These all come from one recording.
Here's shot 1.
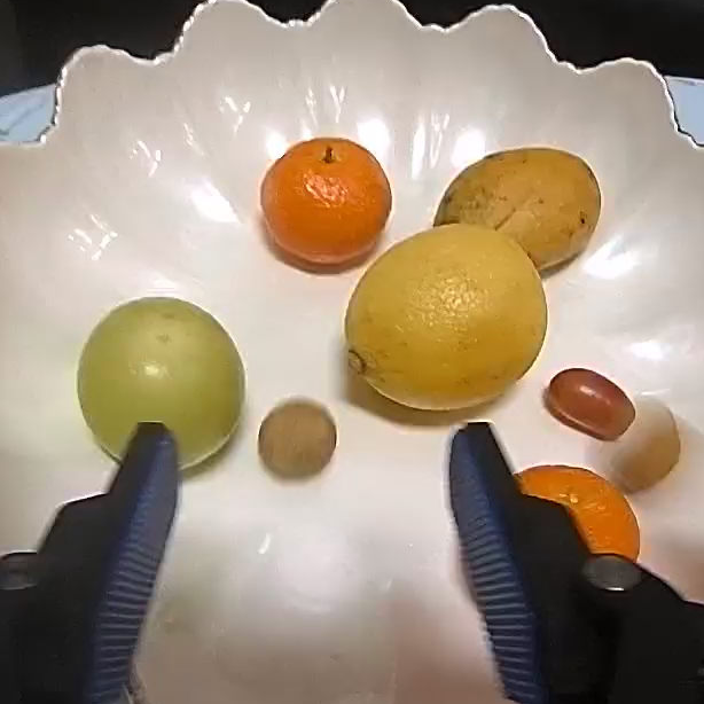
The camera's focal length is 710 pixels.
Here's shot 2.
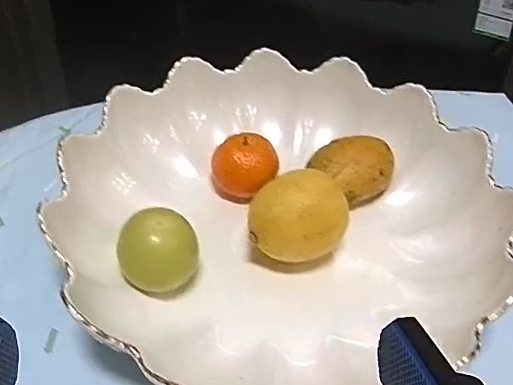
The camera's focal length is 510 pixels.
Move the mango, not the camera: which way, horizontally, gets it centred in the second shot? Left
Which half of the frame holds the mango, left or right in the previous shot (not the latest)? Right
